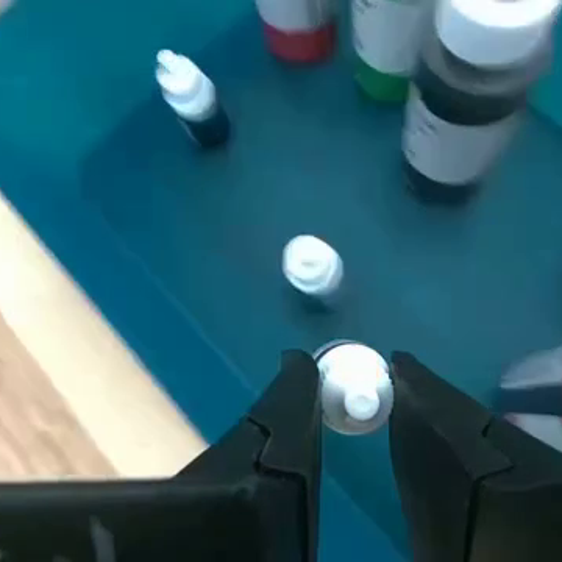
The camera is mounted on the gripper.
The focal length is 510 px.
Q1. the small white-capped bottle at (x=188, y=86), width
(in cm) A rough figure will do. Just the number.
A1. 2

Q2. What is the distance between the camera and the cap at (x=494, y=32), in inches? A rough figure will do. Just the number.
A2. 5

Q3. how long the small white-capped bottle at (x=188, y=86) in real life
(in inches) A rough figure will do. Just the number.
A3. 2

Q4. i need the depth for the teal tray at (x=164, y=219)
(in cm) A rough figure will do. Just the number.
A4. 22

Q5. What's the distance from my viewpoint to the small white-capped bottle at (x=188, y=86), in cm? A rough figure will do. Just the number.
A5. 19

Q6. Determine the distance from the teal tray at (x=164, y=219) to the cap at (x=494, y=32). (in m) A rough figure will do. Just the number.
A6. 0.15

